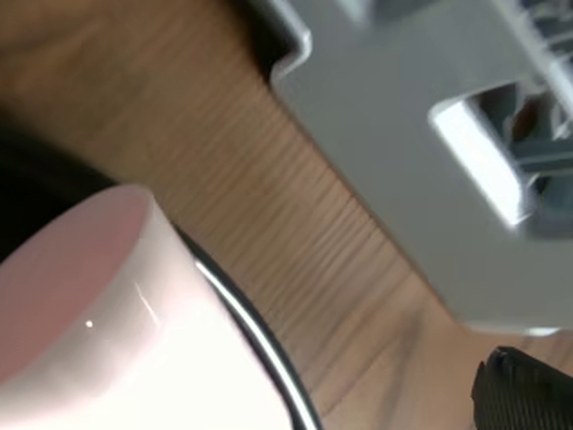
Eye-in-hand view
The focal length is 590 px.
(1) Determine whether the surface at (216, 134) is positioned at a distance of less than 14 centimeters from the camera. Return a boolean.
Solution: false
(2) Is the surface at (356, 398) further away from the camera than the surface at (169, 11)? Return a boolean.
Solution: true
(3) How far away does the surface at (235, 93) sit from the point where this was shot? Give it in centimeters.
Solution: roughly 22.8 centimeters
